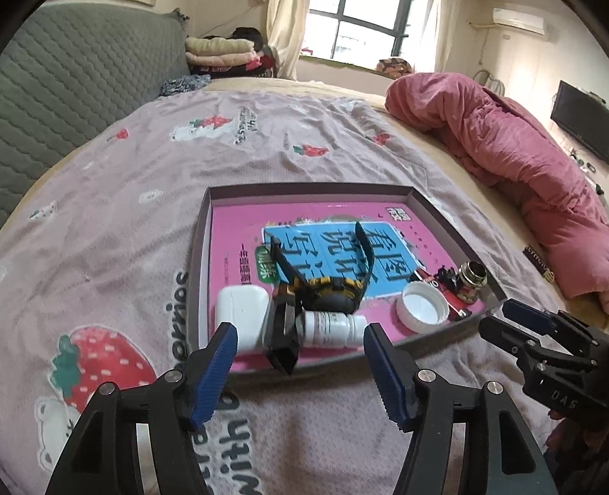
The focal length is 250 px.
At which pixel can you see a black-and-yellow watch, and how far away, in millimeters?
(331, 287), 175 millimeters

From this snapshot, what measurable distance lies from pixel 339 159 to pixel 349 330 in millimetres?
372

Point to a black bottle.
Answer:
(285,336)

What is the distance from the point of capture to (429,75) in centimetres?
71.5

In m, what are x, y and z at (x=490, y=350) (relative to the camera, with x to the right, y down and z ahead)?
(0.203, 0.107, 0.193)

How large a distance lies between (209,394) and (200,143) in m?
0.49

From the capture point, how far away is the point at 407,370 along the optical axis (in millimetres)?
74

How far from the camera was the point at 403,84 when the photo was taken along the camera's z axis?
2.661 feet

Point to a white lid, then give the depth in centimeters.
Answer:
[422,307], 20.8 centimeters

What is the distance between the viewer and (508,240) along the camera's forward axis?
37.5cm

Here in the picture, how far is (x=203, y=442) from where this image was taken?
114 mm

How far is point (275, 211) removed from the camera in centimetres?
30.6

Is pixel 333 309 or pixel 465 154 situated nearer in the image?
pixel 333 309

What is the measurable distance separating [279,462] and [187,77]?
1672mm

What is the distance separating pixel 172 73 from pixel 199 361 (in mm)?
1574

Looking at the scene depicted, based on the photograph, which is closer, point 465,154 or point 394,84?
point 465,154

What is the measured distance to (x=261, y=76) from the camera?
4.972 feet

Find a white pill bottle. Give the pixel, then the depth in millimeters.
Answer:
(331,329), 165 millimeters

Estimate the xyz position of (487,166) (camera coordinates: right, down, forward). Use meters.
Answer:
(0.553, -0.257, 0.566)

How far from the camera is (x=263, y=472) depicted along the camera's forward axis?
10.9 cm

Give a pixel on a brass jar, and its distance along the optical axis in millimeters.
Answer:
(472, 279), 216 millimeters

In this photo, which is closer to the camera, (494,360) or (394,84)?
(494,360)

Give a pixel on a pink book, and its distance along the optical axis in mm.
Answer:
[235, 245], 253 mm
